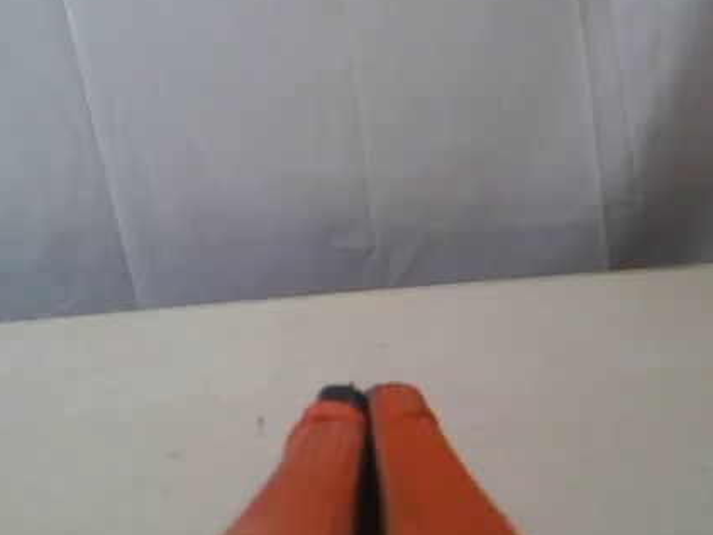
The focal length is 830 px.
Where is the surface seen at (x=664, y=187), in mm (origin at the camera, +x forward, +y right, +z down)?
(790, 294, -77)

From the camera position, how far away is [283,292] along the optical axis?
0.851 meters

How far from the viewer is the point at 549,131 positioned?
77.1 centimetres

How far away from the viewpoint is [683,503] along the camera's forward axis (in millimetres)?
451

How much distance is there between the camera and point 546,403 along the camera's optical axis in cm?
54.7

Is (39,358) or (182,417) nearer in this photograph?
(182,417)

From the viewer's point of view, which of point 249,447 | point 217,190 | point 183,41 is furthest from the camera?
point 217,190

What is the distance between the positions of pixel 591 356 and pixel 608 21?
0.316 m

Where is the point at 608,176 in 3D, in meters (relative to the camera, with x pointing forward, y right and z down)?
(0.788, 0.240, -0.086)

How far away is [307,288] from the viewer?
84.9 cm

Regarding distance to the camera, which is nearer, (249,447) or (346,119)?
(249,447)

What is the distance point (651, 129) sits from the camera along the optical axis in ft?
2.520

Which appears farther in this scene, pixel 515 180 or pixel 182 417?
pixel 515 180

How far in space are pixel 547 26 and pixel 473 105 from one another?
0.095 metres

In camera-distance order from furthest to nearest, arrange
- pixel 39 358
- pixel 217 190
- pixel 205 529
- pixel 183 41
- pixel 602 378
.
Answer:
pixel 217 190 > pixel 183 41 > pixel 39 358 > pixel 602 378 > pixel 205 529

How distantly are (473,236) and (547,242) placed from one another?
7.4 cm

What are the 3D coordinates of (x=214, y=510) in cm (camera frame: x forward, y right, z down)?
(48.4, -8.0, 13.7)

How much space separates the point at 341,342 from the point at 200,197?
0.813 feet

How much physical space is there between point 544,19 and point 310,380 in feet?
1.254

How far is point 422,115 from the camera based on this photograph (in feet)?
2.521

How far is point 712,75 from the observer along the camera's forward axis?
747 mm

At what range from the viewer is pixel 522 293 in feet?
2.281

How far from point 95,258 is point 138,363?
23.0cm
